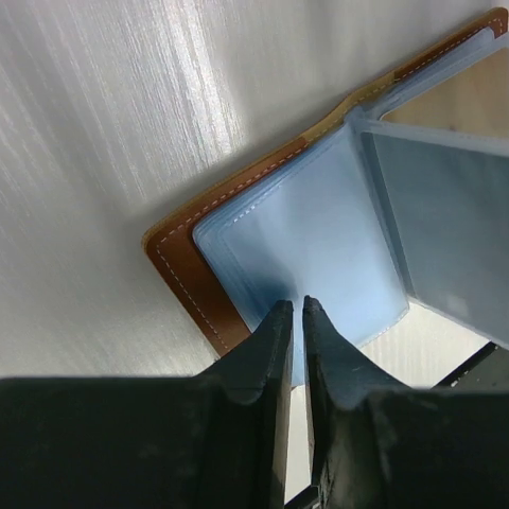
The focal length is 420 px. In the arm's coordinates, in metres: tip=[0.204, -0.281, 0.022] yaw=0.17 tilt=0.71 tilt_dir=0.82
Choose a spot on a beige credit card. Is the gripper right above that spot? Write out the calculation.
Beige credit card: pixel (471, 103)
Spot straight below the gripper: (280, 294)
Offset right in the image ≈ 0.075 m
Offset up in the image ≈ 0.065 m
Image right, in the arm's axes = (cos(yaw), sin(yaw)) = (cos(0.17), sin(0.17)) = (0.986, 0.169)
Image up, in the arm's axes = (-sin(yaw), cos(yaw)) = (-0.169, 0.986)
Move = offset right × image right + offset up × image up = 0.075 × (0.986, 0.169) + 0.065 × (-0.169, 0.986) = (0.063, 0.077) m
Target = tip + move = (0.204, -0.281) + (0.063, 0.077) = (0.267, -0.204) m
Distance to move = √(0.063² + 0.077²) = 0.099 m
Lined up (within 0.02 m)? 0.099 ≥ 0.02, so no
